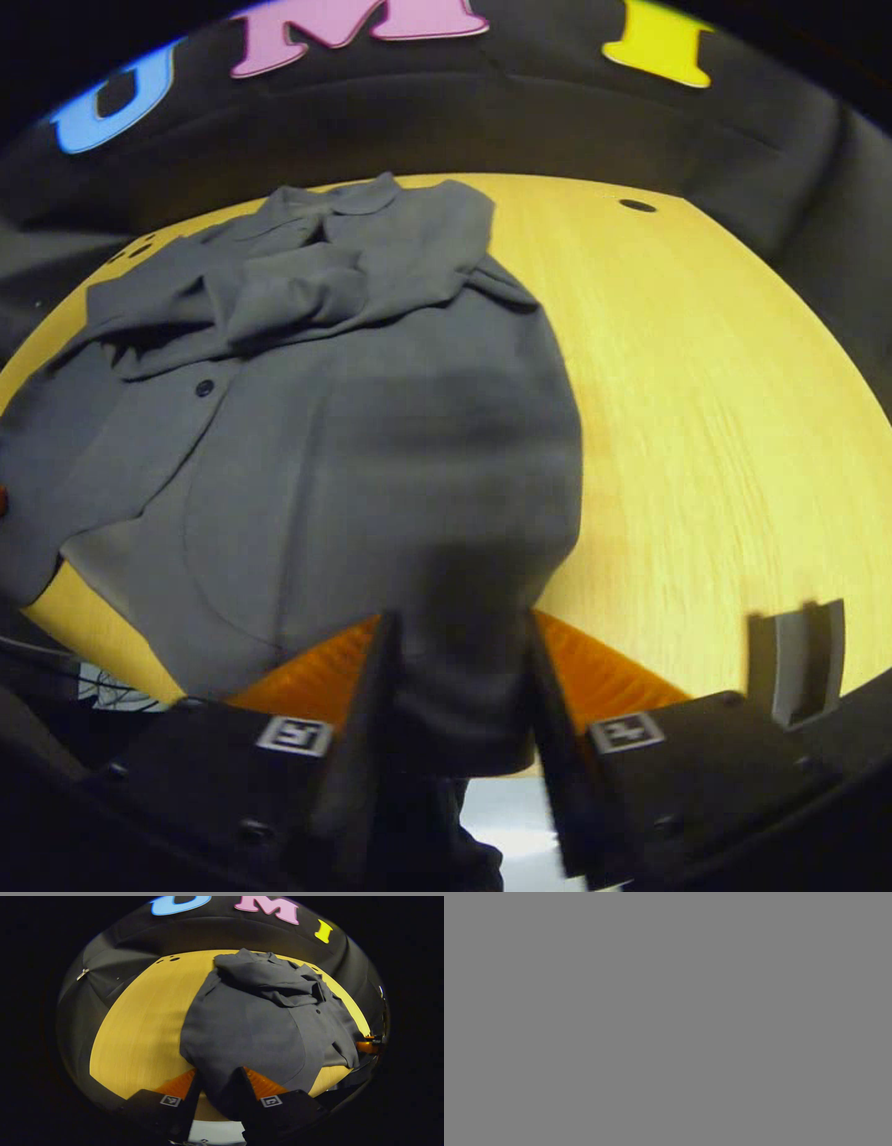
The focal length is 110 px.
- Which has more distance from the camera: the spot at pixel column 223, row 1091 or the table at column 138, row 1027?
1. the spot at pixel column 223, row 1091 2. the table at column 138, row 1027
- 2
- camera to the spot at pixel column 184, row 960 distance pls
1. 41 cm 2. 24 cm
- 1
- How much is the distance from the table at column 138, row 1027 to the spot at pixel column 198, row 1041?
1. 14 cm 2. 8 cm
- 1
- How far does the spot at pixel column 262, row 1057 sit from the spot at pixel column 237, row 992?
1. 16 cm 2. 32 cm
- 1
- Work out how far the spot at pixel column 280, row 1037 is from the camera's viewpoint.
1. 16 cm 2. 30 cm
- 1
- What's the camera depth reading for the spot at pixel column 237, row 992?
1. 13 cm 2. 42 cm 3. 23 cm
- 3
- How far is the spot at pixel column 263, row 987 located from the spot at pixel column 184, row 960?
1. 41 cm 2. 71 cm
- 1
